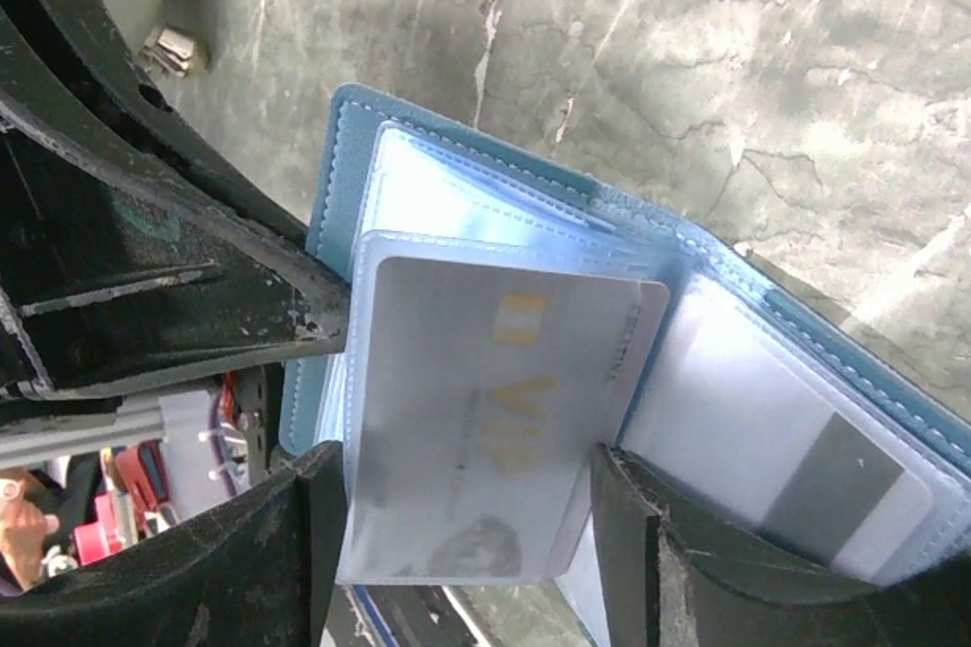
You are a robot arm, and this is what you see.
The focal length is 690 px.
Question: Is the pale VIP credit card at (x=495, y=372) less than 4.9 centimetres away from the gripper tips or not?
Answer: Yes

